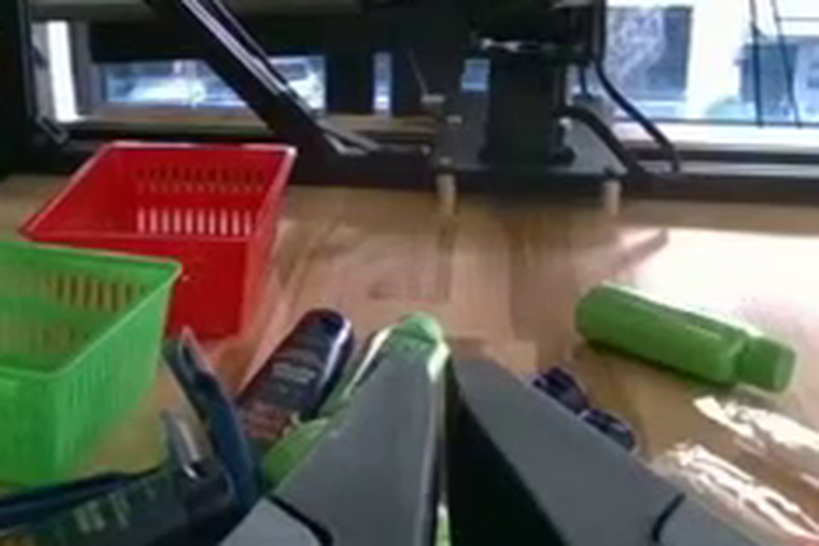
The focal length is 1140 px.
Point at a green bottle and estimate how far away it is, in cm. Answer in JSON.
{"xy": [698, 344], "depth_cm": 50.6}
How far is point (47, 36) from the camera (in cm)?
78.7
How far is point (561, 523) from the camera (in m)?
0.071
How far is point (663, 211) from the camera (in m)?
0.729
